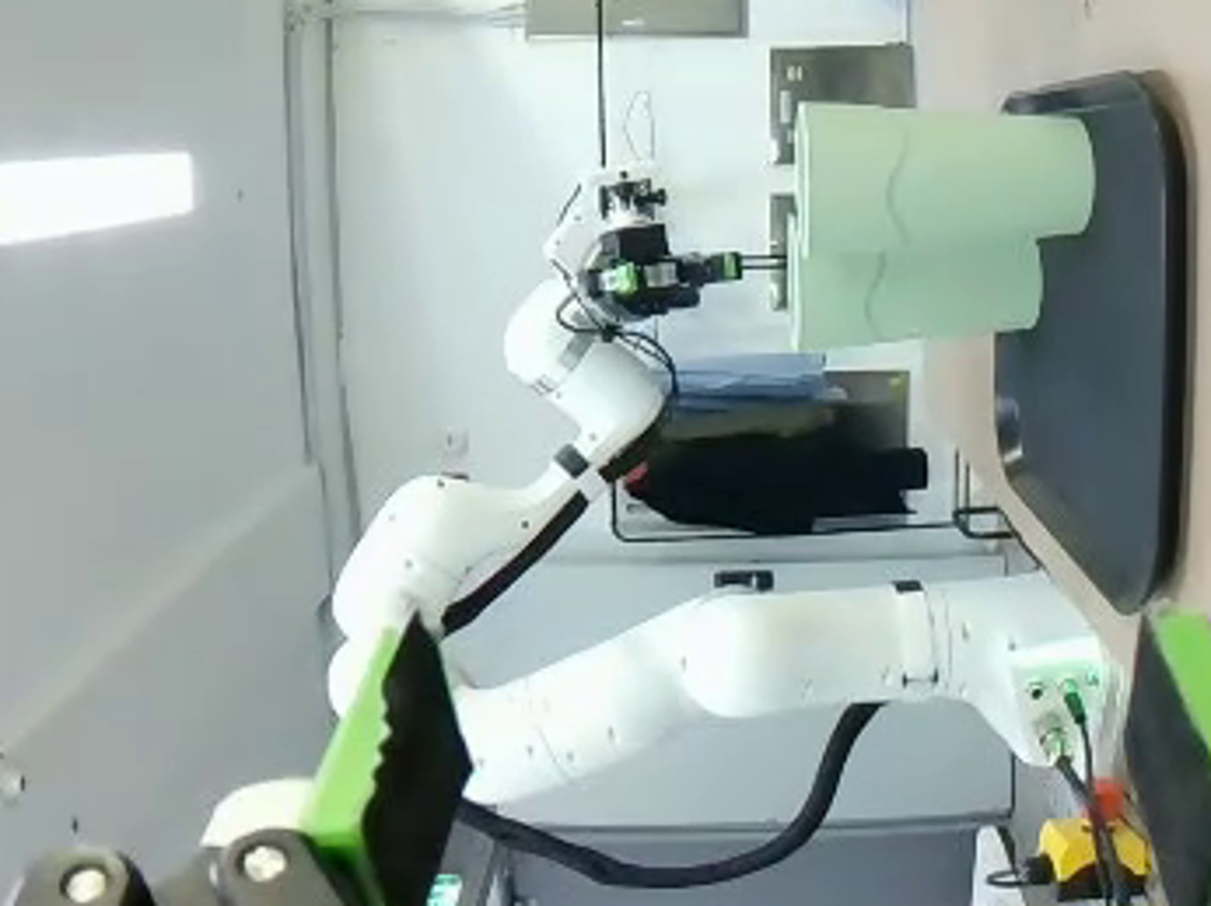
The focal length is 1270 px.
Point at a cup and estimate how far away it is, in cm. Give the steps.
Pixel: (887, 173)
Endpoints: (945, 113), (945, 243)
Size in the image = 243 − 113 = 130 px
Real size ≈ 6.9 cm
Depth = focal length × real size / size in the image = 1270 × 6.9 / 130 = 67.4 cm
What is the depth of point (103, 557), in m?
2.763
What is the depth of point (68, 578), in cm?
259.1
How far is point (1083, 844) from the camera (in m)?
0.993
